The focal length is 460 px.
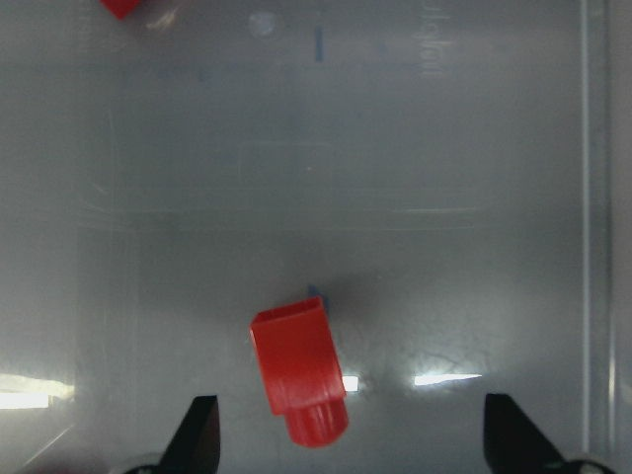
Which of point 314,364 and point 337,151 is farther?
point 337,151

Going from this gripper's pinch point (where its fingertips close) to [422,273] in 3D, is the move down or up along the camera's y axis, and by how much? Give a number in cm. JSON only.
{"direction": "up", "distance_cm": 4.1}

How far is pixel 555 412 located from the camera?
0.224 metres

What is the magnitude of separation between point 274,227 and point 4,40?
15.4 cm

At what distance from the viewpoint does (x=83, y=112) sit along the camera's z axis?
0.214 m

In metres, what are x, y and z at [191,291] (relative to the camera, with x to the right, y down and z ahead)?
(-0.061, 0.026, 0.217)

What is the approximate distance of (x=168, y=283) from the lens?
0.217 m

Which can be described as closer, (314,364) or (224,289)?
(314,364)

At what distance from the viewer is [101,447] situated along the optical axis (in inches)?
8.53

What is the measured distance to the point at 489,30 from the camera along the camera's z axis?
0.724 feet

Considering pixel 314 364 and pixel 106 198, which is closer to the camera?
pixel 314 364

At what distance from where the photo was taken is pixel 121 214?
21.5 centimetres

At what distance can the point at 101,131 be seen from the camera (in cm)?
21.5

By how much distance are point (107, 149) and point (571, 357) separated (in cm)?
24.6

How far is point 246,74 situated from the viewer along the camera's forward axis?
217mm

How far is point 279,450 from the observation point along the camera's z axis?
220mm

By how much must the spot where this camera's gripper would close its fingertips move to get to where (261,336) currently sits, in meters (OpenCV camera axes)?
(-0.035, -0.019, 0.020)

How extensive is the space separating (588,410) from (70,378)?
0.824 feet

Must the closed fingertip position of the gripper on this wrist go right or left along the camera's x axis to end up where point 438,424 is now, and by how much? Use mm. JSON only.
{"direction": "right", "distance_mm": 46}

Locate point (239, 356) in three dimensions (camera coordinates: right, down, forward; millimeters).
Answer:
(-39, 58, 219)

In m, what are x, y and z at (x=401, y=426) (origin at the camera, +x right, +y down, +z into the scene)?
(0.039, 0.092, 0.222)

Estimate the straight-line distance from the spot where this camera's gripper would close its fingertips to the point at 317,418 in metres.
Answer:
0.028

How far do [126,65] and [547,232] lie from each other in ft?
0.711

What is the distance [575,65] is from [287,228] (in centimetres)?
16.1

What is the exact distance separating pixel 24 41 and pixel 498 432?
0.837ft
